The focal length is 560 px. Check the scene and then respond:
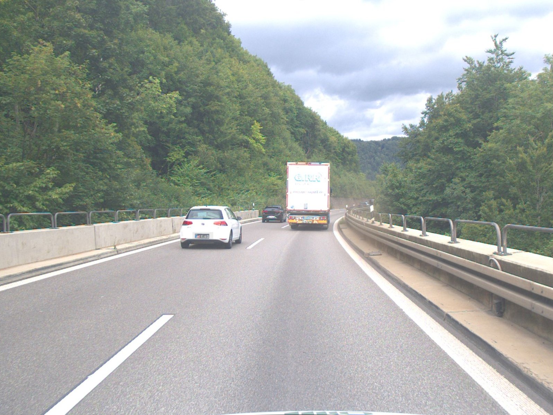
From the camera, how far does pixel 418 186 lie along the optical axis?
5635cm

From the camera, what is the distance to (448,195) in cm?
4843

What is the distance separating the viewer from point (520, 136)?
1441 inches

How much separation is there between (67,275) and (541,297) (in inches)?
381

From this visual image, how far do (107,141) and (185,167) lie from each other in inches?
1594

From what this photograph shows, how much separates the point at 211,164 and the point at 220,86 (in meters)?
11.0

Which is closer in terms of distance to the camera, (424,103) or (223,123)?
(223,123)

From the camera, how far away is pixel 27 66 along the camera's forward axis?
63.4ft

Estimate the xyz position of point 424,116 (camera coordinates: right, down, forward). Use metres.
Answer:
(21.22, -12.42, 78.95)

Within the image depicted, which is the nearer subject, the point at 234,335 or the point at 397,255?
the point at 234,335

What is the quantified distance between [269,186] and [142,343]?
7304cm

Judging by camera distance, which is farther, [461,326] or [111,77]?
[111,77]

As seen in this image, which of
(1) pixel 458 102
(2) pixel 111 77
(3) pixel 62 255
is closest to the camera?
(3) pixel 62 255

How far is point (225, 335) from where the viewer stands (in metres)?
6.59

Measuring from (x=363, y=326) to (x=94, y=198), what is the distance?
17.0m

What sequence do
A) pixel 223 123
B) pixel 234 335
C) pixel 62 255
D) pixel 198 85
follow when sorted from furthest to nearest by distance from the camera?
pixel 223 123 → pixel 198 85 → pixel 62 255 → pixel 234 335

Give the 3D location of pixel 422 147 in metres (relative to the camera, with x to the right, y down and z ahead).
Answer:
(19.64, -7.62, 74.09)

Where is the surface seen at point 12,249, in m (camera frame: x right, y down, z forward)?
(-5.70, 0.87, 12.31)

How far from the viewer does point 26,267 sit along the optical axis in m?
12.3

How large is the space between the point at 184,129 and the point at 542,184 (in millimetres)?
46851

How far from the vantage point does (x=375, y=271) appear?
42.9 feet

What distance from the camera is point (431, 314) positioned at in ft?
25.8

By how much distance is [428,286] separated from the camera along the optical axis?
9662mm
